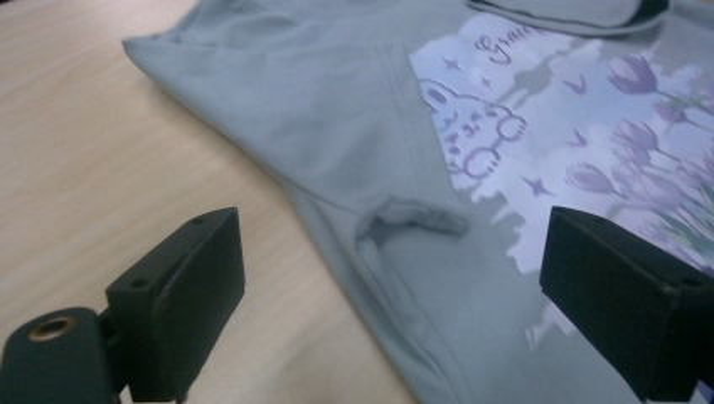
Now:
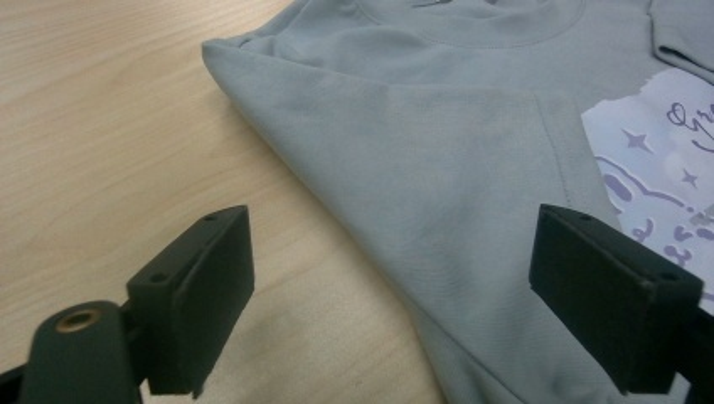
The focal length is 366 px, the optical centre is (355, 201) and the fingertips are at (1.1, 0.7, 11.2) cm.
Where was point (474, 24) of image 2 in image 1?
[333, 4]
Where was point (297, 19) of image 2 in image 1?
[198, 19]
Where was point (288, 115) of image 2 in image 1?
[190, 78]
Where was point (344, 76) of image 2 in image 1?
[232, 50]
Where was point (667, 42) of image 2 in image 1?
out of view
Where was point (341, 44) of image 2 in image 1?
[230, 30]
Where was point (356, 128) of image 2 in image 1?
[241, 81]
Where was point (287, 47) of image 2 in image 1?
[190, 38]
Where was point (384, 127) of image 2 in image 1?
[263, 79]
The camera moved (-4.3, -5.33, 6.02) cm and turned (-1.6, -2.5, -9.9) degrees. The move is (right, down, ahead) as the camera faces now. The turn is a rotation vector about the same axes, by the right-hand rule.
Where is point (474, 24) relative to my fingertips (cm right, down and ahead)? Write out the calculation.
Match in image 1: (333, 4)
Lens distortion: small
With the camera's turn undone = (333, 4) rotated by (1.6, 2.5, 9.9) degrees = (384, -9)
Disparity in x = 384 - 474 = -90 px
Pixels from centre = 384 - 355 = 29 px
Depth = (focal length * move right - pixels from centre * move ahead) / disparity = (366 * (-4.3) - 29 * 6.02) / (-90) = (-1573.8 - 174.58) / (-90) = -1748.38 / (-90) = 19.4 cm
Right of the camera = (x - centre x) * depth / focal length = (474 - 355) * 19.4 / 366 = 6.3 cm
Down from the camera = (y - centre y) * depth / focal length = (24 - 201) * 19.4 / 366 = -9.4 cm
Offset = (right, down, depth) - fingertips = (6.3, -9.4, 19.4) - (1.1, 0.7, 11.2) = (5.2, -10.1, 8.2) cm
Would the fingertips close on that exact spot? no
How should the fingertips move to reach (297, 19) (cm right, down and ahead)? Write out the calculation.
Match in image 1: (198, 19)
Lens distortion: small
With the camera's turn undone = (198, 19) rotated by (1.6, 2.5, 9.9) degrees = (248, -14)
Disparity in x = 248 - 297 = -49 px
Pixels from centre = 248 - 355 = -107 px
Depth = (focal length * move right - pixels from centre * move ahead) / disparity = (366 * (-4.3) - (-107) * 6.02) / (-49) = (-1573.8 - (-644.14)) / (-49) = -929.66 / (-49) = 19.0 cm
Right of the camera = (x - centre x) * depth / focal length = (297 - 355) * 19.0 / 366 = -3.0 cm
Down from the camera = (y - centre y) * depth / focal length = (19 - 201) * 19.0 / 366 = -9.4 cm
Offset = (right, down, depth) - fingertips = (-3.0, -9.4, 19.0) - (1.1, 0.7, 11.2) = (-4.1, -10.1, 7.8) cm
Would the fingertips close on that exact spot? no
